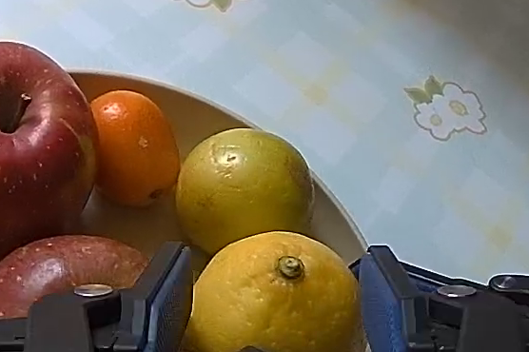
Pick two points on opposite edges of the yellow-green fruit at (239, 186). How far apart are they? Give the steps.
Real size: about 4.6 cm
Endpoints: (175, 202), (308, 170)
Apparent size = sqrt((308 - 175)^2 + (202 - 170)^2) = 137 px
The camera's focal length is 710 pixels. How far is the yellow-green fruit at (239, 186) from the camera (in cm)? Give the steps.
Distance = focal length * real size / apparent size = 710 * 4.6 / 137 = 23.8 cm
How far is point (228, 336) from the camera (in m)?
0.182
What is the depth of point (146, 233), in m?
0.242
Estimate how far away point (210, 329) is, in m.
0.185
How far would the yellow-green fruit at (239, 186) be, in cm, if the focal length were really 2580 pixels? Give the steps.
Distance = focal length * real size / apparent size = 2580 * 4.6 / 137 = 86.6 cm
